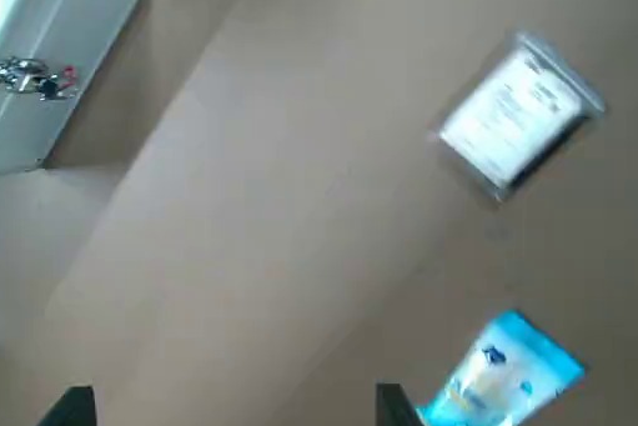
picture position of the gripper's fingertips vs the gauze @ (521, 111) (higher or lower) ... lower
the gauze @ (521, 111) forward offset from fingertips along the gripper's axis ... 10 inches
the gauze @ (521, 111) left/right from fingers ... right by 9 inches
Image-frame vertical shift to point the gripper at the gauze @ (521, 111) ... up
